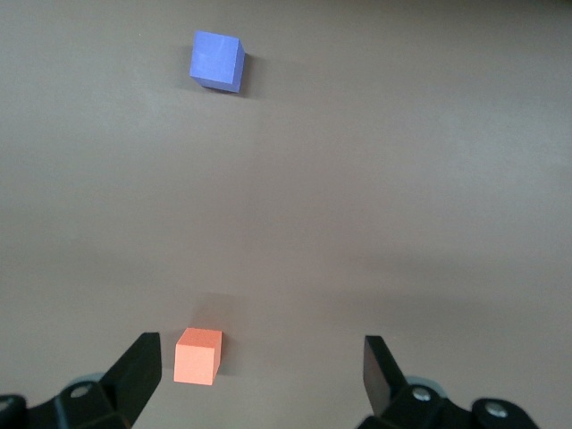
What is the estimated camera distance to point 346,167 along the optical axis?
0.543m

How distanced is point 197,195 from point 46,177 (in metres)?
0.242

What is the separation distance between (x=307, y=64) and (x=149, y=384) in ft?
1.612

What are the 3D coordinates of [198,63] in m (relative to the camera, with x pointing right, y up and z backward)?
(-0.120, 0.205, -0.461)

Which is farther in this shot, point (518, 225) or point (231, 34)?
point (518, 225)

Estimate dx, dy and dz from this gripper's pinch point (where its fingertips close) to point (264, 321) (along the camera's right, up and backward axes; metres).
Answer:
(-0.028, -0.117, -0.417)

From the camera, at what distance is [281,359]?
0.592m

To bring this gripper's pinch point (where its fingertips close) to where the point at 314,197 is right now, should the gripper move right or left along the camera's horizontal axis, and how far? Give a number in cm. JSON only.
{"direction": "right", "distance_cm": 5.2}

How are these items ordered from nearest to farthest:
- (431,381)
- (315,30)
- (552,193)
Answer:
(315,30) < (552,193) < (431,381)

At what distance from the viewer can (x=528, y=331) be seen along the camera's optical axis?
1.912ft

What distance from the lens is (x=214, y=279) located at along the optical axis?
570 millimetres

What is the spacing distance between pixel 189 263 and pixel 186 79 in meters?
0.288

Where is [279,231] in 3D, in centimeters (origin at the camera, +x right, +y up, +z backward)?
(-1.4, -2.4, -55.8)

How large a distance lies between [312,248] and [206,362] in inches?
9.55

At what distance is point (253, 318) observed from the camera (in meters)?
0.581

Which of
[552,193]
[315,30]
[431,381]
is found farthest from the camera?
[431,381]

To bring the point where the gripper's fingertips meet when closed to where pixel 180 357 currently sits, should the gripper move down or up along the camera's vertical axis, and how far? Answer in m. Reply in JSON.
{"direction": "down", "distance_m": 0.159}

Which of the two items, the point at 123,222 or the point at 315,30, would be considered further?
the point at 123,222

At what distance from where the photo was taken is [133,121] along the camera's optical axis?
1.747 ft

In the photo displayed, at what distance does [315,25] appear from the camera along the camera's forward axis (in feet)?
1.681

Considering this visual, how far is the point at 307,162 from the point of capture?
0.542 meters

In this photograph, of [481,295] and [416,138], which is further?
[481,295]

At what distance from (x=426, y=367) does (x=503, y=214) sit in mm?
289

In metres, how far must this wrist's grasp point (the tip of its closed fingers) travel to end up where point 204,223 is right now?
0.414

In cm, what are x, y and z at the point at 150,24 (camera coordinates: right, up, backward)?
(-20.6, 28.6, -51.2)

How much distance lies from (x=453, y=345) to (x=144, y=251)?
54.3 centimetres

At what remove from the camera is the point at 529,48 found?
517 millimetres
